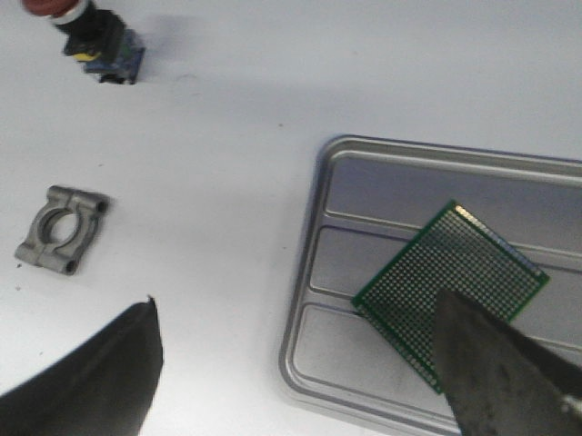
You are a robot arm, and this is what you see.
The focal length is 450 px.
what depth is pixel [522, 318] at
[A] 31.0 centimeters
[B] 22.1 centimeters
[C] 15.8 centimeters
[D] 43.5 centimeters
B
How far away from the viewer does pixel [158, 253] sit?
[A] 6.6 centimeters
[B] 27.3 centimeters
[C] 55.6 centimeters
[D] 13.4 centimeters
B
How far from the camera would you say pixel [285, 122] is?
[A] 14.7 centimeters
[B] 56.7 centimeters
[C] 28.8 centimeters
[D] 7.5 centimeters
C
How far away from the viewer does pixel [15, 54] sit?
[A] 64.2 centimeters
[B] 19.7 centimeters
[C] 35.5 centimeters
C
Find the distance between pixel [346, 365] and the camera.
[A] 49.7 centimeters
[B] 22.9 centimeters
B
Estimate the distance from the camera to pixel [388, 159].
[A] 52.5 centimeters
[B] 26.3 centimeters
[C] 37.2 centimeters
[D] 18.6 centimeters
B
What depth does the camera see pixel [360, 215] at?
[A] 25.5 centimeters
[B] 17.3 centimeters
[C] 11.8 centimeters
[D] 37.5 centimeters
A
Calculate the distance from pixel [388, 159] to pixel [158, 253].
[A] 9.0 centimeters
[B] 5.4 centimeters
[C] 14.9 centimeters
C
